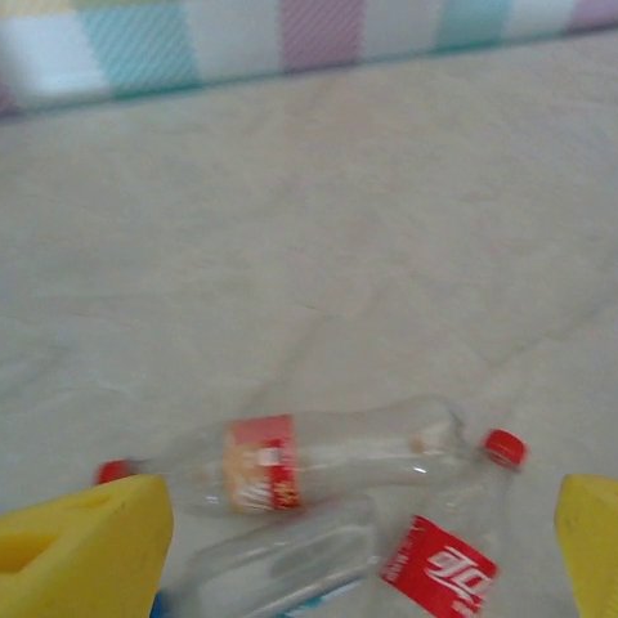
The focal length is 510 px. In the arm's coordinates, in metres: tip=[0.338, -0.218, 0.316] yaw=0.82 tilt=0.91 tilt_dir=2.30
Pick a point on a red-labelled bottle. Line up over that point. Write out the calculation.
Red-labelled bottle: pixel (443, 567)
Going straight down, the gripper lands at: (317, 540)
Gap right in the picture ≈ 0.076 m
Gap up in the picture ≈ -0.015 m
Picture right, in the arm's axes = (cos(yaw), sin(yaw)) = (cos(0.82), sin(0.82)) = (0.682, 0.731)
Picture up, in the arm's axes = (-sin(yaw), cos(yaw)) = (-0.731, 0.682)
Move = gap right · picture right + gap up · picture up = 0.076 · (0.682, 0.731) + (-0.015) · (-0.731, 0.682) = (0.063, 0.045) m
Target = tip + move = (0.338, -0.218) + (0.063, 0.045) = (0.401, -0.173) m
Length of the move = √(0.063² + 0.045²) = 0.077 m
Already lined up (within 0.02 m)? 0.077 ≥ 0.02, so no
